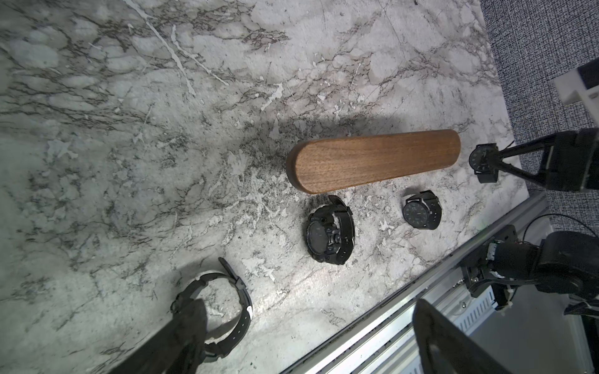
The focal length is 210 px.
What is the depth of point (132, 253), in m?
0.20
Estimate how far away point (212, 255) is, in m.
0.23
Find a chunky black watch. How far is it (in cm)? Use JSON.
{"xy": [421, 211], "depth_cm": 32.0}
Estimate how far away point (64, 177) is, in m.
0.18
